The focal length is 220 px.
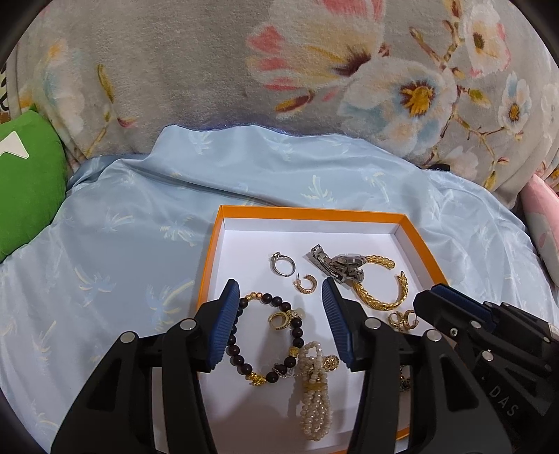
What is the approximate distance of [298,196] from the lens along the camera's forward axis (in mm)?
234

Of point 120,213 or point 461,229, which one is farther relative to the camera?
point 461,229

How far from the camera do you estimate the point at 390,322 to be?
151 millimetres

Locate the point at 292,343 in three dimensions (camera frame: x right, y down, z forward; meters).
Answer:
(0.009, 0.082, 0.136)

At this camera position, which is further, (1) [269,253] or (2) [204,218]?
(2) [204,218]

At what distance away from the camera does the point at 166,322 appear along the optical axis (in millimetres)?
135

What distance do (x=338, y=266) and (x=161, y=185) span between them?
0.221 m

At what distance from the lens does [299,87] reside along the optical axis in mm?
245

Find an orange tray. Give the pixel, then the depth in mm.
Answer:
(314, 214), 210 mm

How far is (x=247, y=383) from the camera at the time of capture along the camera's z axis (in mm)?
111

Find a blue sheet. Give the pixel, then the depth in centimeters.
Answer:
[147, 265], 17.0 centimeters

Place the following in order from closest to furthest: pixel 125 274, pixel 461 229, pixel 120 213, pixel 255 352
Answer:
1. pixel 255 352
2. pixel 125 274
3. pixel 120 213
4. pixel 461 229

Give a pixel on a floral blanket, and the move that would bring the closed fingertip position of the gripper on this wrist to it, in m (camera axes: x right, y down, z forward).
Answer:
[210,63], offset (-0.089, -0.246, 0.076)

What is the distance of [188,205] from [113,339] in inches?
6.40

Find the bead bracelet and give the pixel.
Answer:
(241,356)

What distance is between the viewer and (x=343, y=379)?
0.117 m

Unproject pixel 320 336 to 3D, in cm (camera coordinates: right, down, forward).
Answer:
(3.1, 8.1, 14.3)

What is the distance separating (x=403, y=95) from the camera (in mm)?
239

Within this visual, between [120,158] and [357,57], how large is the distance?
39.0 centimetres

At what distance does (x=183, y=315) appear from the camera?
143 mm

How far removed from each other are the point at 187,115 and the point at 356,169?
24.8cm
